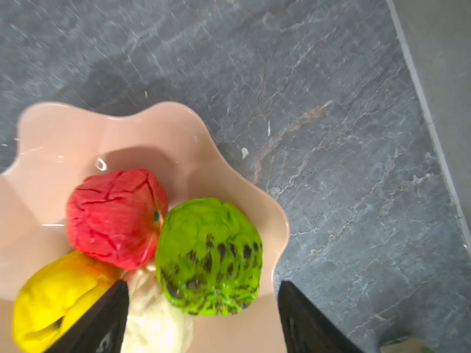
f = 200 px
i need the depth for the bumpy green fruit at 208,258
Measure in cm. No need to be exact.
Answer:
11cm.
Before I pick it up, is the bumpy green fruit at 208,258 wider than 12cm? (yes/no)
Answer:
No.
